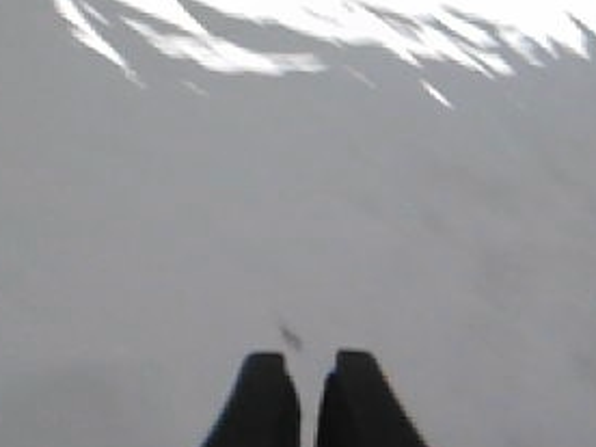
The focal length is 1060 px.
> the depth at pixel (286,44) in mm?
203
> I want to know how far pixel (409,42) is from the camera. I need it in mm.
209
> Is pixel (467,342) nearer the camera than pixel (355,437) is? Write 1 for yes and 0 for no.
0
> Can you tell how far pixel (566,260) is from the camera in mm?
206
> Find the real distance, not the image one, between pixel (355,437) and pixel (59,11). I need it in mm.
123
